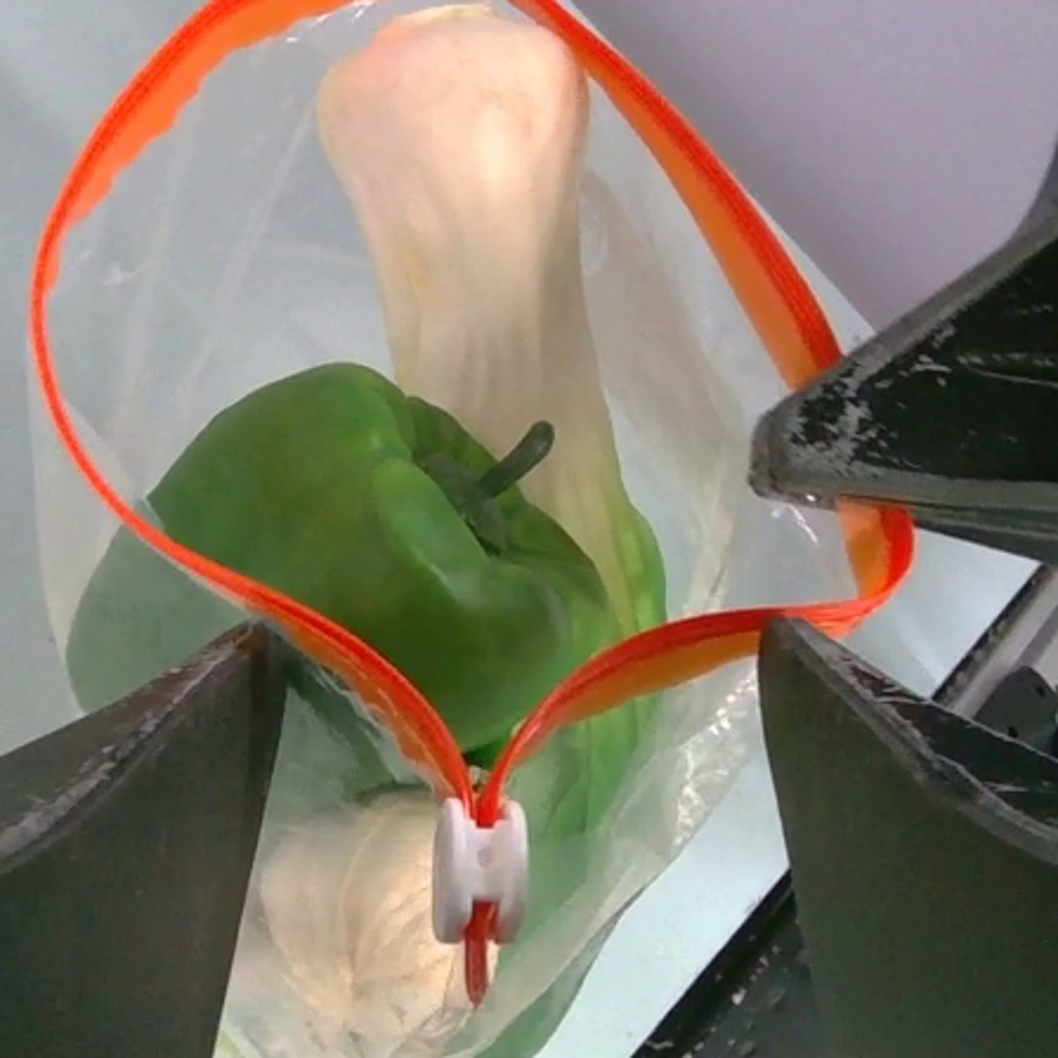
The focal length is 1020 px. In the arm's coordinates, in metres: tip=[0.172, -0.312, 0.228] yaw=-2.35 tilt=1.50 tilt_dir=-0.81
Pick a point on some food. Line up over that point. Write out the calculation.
Food: pixel (331, 532)
Where the gripper would land: (515, 661)
Error right in the image ≈ -0.029 m
Error up in the image ≈ 0.018 m
Image right, in the arm's axes = (cos(yaw), sin(yaw)) = (cos(-2.35), sin(-2.35)) = (-0.703, -0.711)
Image up, in the arm's axes = (-sin(yaw), cos(yaw)) = (0.711, -0.703)
Move = error right * image right + error up * image up = -0.029 * (-0.703, -0.711) + 0.018 * (0.711, -0.703) = (0.033, 0.008) m
New position = tip + move = (0.172, -0.312) + (0.033, 0.008) = (0.205, -0.304) m
Length of the move = sqrt(0.033^2 + 0.008^2) = 0.034 m
Already lined up (within 0.02 m)? 0.034 >= 0.02, so no
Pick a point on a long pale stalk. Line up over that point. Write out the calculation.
Long pale stalk: pixel (473, 213)
Where the gripper would land: (515, 661)
Error right in the image ≈ -0.017 m
Error up in the image ≈ 0.075 m
Image right, in the arm's axes = (cos(yaw), sin(yaw)) = (cos(-2.35), sin(-2.35)) = (-0.703, -0.711)
Image up, in the arm's axes = (-sin(yaw), cos(yaw)) = (0.711, -0.703)
Move = error right * image right + error up * image up = -0.017 * (-0.703, -0.711) + 0.075 * (0.711, -0.703) = (0.065, -0.041) m
New position = tip + move = (0.172, -0.312) + (0.065, -0.041) = (0.237, -0.353) m
Length of the move = sqrt(0.065^2 + (-0.041)^2) = 0.077 m
Already lined up (within 0.02 m)? 0.077 >= 0.02, so no
